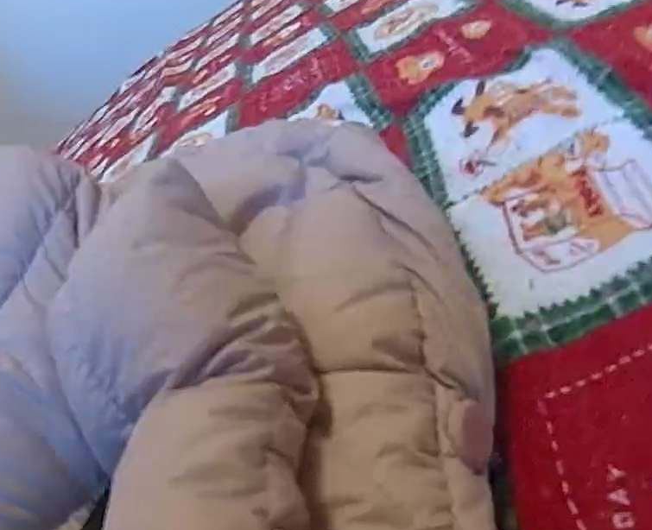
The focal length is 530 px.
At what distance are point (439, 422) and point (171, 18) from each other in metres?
2.120

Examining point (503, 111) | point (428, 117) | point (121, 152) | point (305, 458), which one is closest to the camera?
point (305, 458)

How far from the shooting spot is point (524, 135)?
17.8 centimetres

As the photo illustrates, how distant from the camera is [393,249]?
0.121 meters

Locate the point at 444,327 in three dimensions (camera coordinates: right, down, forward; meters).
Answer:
(0.024, 0.012, 0.107)

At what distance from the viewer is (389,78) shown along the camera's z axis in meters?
0.281

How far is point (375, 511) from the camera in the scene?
8.2cm

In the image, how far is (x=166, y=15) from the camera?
72.71 inches

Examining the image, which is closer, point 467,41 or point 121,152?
point 467,41

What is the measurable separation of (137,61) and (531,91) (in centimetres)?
206.5

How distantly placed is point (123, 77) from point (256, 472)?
2.196 m

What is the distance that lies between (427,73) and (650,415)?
0.688 feet

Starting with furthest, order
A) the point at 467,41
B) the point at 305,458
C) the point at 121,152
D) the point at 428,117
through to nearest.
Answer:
the point at 121,152 > the point at 467,41 > the point at 428,117 > the point at 305,458

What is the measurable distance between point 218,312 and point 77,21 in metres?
2.173

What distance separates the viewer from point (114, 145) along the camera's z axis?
657 mm

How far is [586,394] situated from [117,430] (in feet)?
0.324

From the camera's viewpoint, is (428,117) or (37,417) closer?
(37,417)

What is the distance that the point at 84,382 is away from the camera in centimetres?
9.6

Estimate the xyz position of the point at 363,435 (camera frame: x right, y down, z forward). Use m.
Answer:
(0.007, 0.030, 0.091)

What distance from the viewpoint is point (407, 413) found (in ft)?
0.311

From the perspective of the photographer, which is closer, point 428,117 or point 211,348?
point 211,348

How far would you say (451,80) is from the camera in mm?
235

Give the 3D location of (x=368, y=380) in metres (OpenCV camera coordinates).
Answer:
(0.008, 0.022, 0.099)
